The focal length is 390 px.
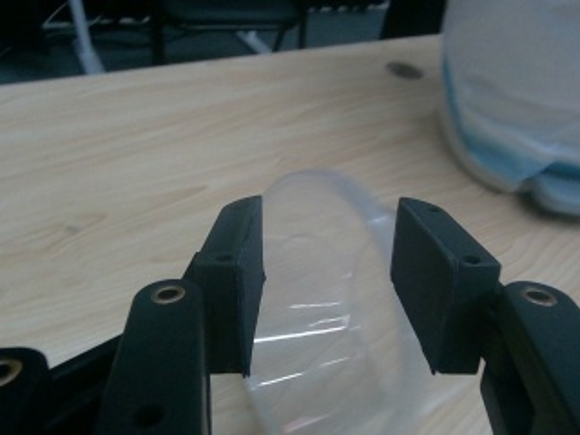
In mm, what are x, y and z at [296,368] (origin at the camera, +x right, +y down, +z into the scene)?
(3, 79, 206)

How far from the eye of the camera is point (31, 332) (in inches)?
7.97

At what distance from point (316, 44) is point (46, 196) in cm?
201.0

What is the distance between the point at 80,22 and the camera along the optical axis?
1.51m

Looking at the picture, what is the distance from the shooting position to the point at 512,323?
0.07 m

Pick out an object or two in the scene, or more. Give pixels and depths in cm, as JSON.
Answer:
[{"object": "cup", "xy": [321, 299], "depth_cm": 23.8}, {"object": "bag-wrapped bin", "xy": [562, 100], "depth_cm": 25.9}]

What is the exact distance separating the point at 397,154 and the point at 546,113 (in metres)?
0.12

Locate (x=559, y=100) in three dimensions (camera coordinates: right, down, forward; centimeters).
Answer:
(18.1, -7.8, 26.0)

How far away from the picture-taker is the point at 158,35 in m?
1.06

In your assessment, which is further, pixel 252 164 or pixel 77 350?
pixel 252 164

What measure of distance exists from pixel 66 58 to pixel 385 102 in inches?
64.77

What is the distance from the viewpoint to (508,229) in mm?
307

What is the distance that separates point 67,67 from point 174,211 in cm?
162.6

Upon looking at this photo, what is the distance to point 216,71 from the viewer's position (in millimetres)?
426

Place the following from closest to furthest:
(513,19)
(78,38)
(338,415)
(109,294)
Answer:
1. (338,415)
2. (109,294)
3. (513,19)
4. (78,38)

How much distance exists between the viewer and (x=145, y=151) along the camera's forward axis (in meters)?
0.32

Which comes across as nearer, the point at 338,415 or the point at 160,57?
the point at 338,415

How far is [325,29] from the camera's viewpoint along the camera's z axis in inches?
86.46
